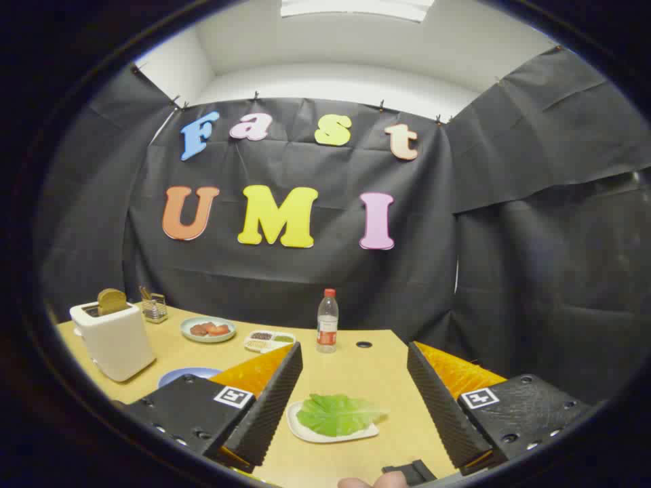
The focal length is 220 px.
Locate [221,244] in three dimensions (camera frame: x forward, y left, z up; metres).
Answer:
(0.968, 0.506, 0.000)

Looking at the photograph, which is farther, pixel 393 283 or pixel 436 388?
pixel 393 283

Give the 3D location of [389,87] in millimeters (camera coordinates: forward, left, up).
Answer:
(1087, -371, 1265)

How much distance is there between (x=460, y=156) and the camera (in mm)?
937

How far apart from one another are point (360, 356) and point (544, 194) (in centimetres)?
86.9

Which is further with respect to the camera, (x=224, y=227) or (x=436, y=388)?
(x=224, y=227)

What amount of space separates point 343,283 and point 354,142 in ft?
2.779

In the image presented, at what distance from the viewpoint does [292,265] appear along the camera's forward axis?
99.0 cm

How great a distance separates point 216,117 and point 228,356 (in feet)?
4.567

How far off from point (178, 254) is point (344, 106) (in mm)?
1318

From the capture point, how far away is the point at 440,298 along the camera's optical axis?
0.960m

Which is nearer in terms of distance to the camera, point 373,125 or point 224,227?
point 224,227

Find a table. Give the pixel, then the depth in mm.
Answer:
[358, 373], 433 mm

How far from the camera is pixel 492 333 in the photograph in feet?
2.035

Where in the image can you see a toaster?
[113,339]

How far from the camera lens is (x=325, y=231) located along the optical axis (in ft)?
3.345

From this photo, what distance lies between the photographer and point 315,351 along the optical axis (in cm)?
58.1

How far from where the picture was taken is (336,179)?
104.5cm

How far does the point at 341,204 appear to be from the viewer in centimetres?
103.7
